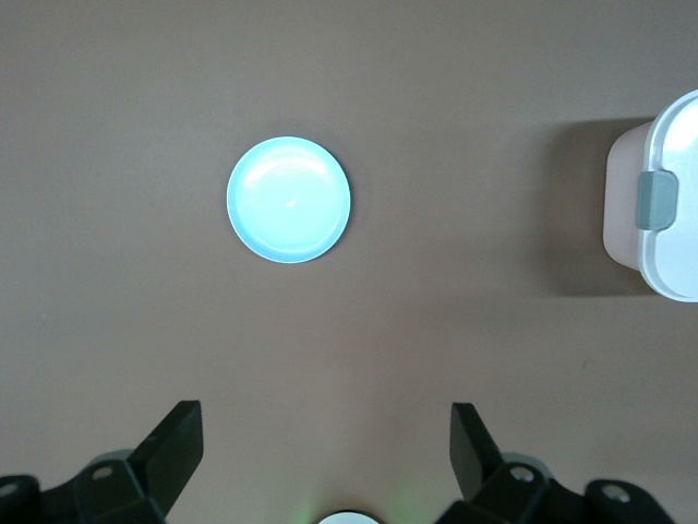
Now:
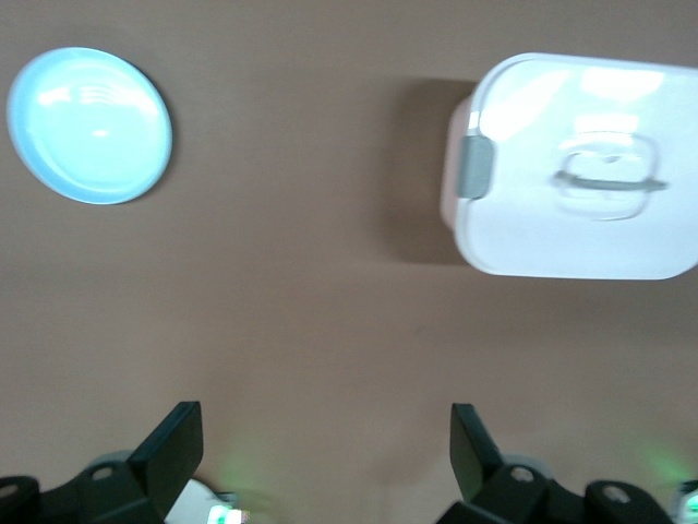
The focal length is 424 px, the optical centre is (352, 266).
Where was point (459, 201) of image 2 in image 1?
[642, 233]
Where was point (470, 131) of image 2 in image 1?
[651, 167]
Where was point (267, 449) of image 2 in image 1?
[437, 487]
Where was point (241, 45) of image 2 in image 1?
[406, 116]
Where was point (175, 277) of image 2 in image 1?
[351, 323]
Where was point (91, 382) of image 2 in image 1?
[278, 422]
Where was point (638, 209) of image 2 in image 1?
out of view
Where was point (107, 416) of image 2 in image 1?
[291, 453]
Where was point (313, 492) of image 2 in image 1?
out of view
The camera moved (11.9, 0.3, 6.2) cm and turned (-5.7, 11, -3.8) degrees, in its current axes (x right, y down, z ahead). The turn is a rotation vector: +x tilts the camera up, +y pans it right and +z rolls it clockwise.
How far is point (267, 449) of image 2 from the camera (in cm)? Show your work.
In image 1: (437, 487)
Lens distortion: small
Without the rotation = (437, 487) rotated by (5.7, -11, 3.8) degrees = (340, 435)
Disparity in x = 340 − 267 = 73 px
Pixels from centre = 340 − 352 = -12 px
Depth = (focal length × move right − pixels from centre × move ahead) ÷ disparity = (424 × 11.9 − (-12) × 6.2) ÷ 73 = (5045.6 − (-74.4)) ÷ 73 = 5120 ÷ 73 = 70.1 cm
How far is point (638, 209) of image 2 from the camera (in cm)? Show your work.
In image 1: out of view, so can't triangulate
Depth by eye ≈ 48.1 cm
